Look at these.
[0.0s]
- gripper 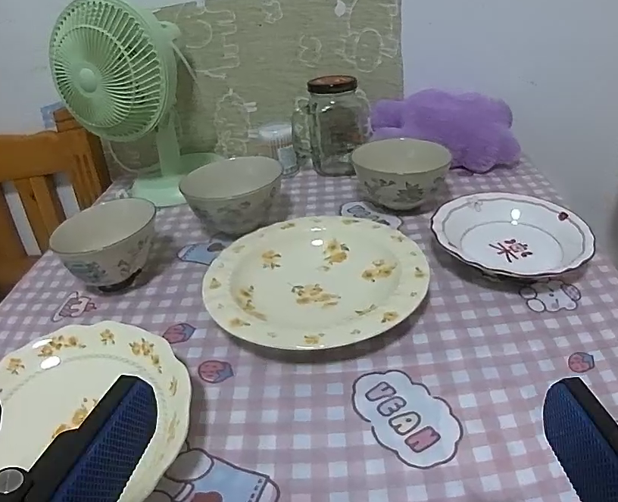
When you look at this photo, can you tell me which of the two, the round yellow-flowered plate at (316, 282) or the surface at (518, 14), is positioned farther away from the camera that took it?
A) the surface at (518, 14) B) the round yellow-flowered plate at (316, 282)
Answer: A
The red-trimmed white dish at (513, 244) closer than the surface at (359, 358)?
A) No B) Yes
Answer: A
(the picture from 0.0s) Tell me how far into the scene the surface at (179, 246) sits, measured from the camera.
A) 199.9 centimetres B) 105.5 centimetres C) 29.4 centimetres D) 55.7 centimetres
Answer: D
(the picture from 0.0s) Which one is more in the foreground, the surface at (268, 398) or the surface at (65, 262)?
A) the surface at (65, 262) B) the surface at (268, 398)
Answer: B
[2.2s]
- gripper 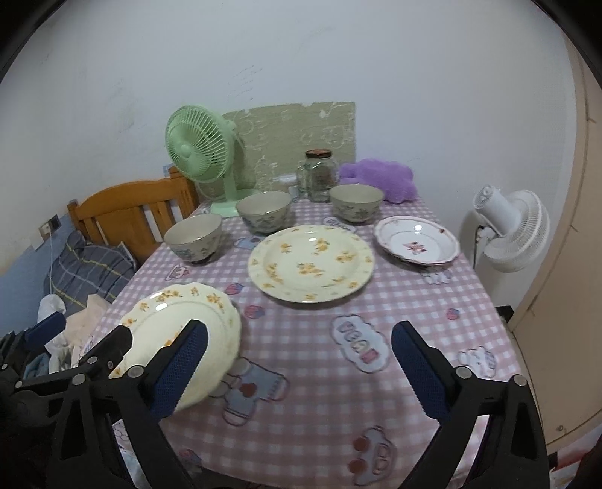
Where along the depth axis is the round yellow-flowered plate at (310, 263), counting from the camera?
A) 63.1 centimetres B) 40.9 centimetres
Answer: B
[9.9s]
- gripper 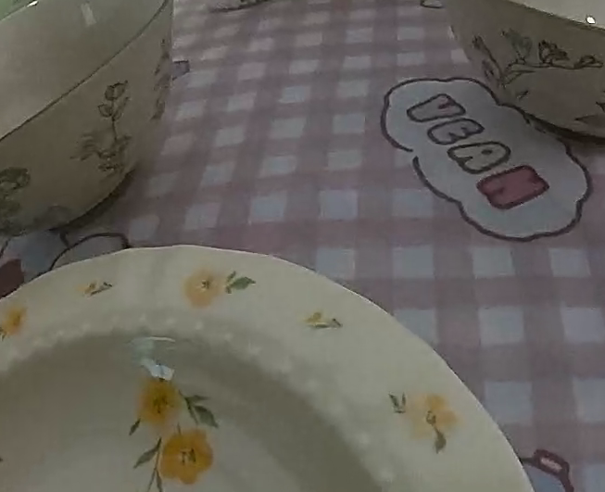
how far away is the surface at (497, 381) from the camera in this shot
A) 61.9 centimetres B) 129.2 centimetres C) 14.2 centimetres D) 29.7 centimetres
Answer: C
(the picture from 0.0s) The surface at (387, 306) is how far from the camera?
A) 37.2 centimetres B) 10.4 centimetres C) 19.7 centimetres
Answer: A
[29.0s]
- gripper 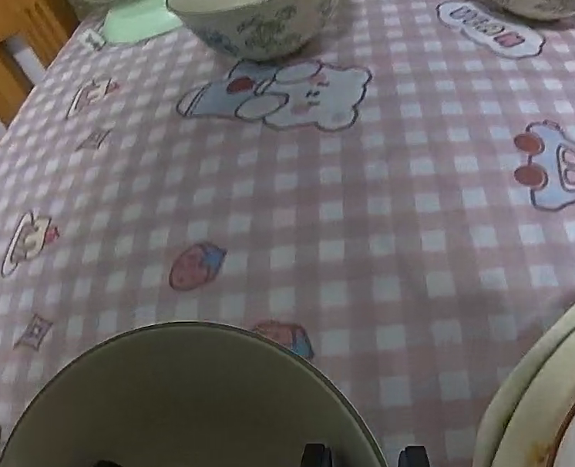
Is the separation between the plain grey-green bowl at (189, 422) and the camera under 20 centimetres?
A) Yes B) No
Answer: A
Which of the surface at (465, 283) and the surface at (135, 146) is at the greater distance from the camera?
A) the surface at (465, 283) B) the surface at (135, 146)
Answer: B
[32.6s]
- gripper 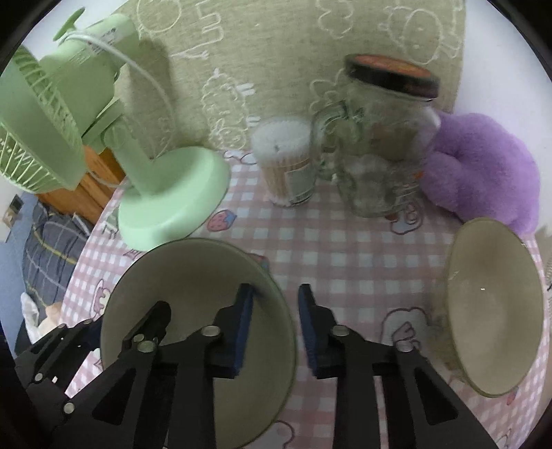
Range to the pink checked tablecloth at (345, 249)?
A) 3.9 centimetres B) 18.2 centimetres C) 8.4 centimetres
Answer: B
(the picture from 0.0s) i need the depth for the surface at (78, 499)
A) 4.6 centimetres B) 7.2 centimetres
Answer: B
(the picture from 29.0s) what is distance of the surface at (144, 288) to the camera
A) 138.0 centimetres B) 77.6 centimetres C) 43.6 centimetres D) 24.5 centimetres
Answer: D
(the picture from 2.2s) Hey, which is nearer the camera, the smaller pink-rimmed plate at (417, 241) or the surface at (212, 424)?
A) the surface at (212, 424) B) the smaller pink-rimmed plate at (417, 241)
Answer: A
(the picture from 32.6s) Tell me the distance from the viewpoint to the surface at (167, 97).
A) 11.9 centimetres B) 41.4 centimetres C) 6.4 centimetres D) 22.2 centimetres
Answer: D
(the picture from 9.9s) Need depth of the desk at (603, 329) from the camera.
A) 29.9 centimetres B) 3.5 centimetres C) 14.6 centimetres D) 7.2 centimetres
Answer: C
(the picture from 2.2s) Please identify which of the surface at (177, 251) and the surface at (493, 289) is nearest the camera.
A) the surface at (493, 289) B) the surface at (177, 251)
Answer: B
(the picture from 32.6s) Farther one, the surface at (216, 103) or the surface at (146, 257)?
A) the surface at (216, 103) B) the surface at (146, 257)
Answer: A
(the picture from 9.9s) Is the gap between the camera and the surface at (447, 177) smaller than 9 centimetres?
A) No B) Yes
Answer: A
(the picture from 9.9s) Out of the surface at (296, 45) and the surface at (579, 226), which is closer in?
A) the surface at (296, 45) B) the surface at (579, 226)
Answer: B
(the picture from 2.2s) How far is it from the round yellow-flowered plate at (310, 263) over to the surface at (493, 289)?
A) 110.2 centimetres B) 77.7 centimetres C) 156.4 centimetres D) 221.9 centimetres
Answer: A
